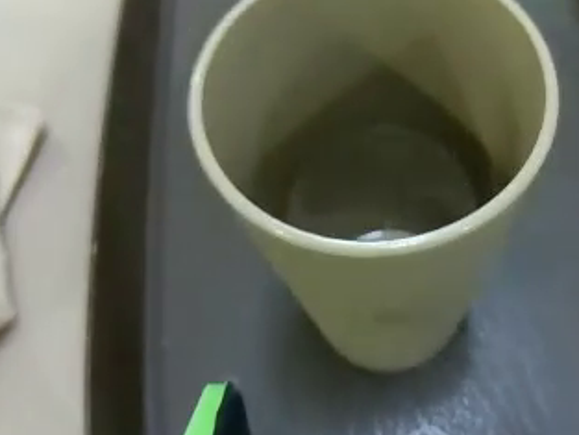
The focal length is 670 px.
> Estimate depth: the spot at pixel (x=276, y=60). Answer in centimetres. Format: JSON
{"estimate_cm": 18.9}
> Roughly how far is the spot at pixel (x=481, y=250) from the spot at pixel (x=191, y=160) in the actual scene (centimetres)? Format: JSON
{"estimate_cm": 21.8}
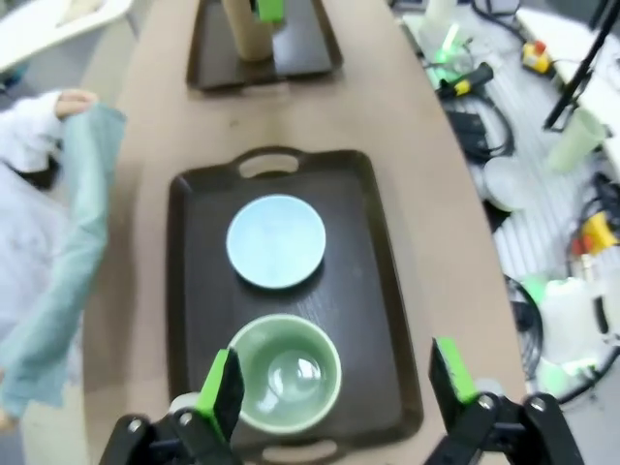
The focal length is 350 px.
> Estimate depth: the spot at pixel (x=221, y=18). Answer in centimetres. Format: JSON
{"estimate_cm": 68.1}
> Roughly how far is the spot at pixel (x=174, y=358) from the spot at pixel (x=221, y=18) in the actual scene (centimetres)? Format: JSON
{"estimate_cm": 71.2}
